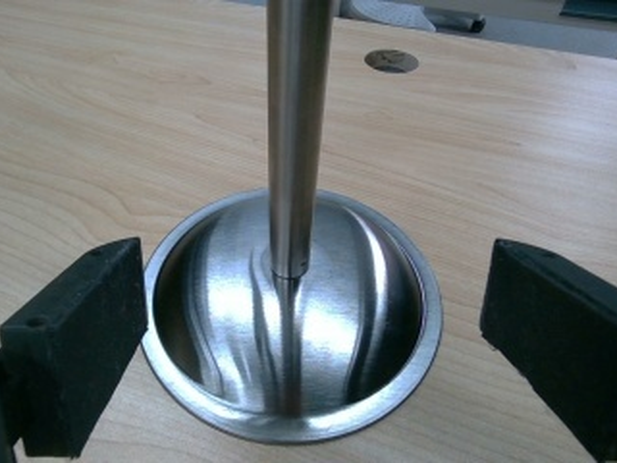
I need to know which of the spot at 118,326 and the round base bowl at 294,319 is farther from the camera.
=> The round base bowl at 294,319
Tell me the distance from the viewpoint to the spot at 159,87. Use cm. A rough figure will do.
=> 34 cm
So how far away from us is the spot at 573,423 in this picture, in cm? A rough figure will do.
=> 8 cm
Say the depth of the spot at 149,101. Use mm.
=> 327 mm
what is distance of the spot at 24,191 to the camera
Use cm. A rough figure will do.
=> 25 cm
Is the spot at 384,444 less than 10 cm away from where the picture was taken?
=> Nope
